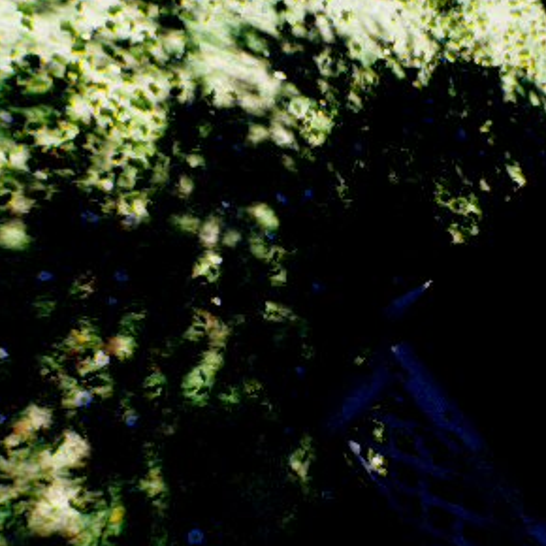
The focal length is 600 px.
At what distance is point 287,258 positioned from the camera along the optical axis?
4.51 m

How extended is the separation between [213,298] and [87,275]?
31.0 inches

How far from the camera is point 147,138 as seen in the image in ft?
15.6

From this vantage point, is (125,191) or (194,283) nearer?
(194,283)

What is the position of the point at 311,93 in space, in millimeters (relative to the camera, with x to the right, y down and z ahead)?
(412, -1752, 6032)

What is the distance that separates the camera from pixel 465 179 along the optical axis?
619 cm

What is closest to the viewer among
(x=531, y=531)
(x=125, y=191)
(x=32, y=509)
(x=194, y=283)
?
(x=531, y=531)

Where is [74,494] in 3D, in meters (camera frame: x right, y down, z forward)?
(-0.95, 1.08, 3.00)

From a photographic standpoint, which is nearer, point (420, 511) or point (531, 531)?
point (531, 531)

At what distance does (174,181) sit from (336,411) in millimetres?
2119

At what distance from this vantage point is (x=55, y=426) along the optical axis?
125 inches

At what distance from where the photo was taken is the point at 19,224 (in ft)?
12.7

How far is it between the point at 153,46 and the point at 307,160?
1.65m

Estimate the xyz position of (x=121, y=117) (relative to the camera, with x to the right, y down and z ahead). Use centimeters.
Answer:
(-111, -115, 478)

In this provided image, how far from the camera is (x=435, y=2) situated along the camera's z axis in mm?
8658

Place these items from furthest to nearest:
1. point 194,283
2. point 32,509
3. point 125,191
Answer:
point 125,191, point 194,283, point 32,509

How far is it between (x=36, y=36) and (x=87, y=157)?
1.16m

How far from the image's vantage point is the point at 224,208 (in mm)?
4600

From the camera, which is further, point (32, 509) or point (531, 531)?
point (32, 509)

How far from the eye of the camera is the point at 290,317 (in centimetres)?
418

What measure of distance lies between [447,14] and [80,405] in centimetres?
776

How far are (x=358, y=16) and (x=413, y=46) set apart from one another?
781mm

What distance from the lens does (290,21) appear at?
6.74m
